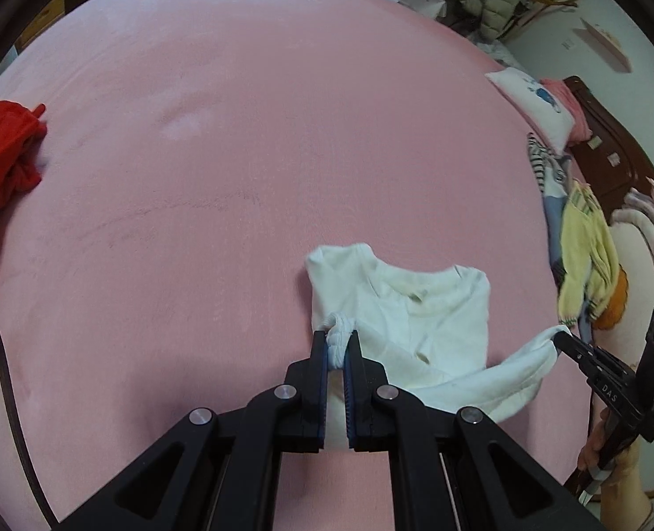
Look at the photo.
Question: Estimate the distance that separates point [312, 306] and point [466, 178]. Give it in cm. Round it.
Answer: 34

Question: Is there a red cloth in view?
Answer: Yes, at the left edge.

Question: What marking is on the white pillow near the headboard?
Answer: It has a blue printed design on it.

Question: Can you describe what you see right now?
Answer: My black gripper is holding part of a white garment on a bed with a pink sheet, with a red cloth to the left, and other clothes, a pillow and another gripper held by a hand to the right.

